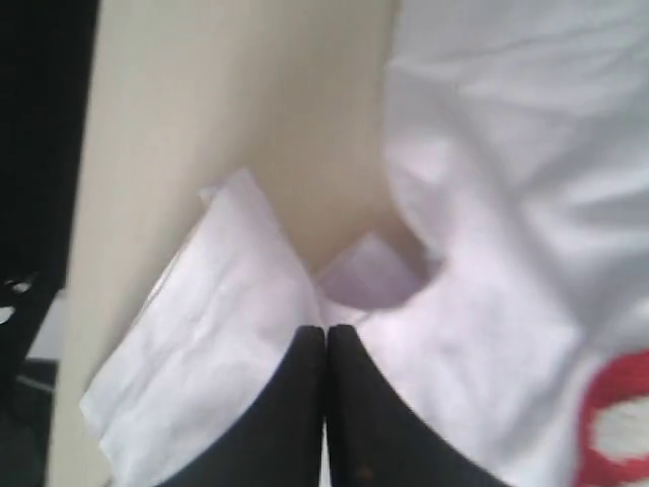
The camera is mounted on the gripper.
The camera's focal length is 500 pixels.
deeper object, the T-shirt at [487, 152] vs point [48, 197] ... point [48, 197]
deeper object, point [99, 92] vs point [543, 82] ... point [99, 92]
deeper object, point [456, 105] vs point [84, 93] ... point [84, 93]
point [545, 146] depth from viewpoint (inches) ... 7
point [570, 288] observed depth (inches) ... 7
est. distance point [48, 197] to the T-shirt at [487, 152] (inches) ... 8
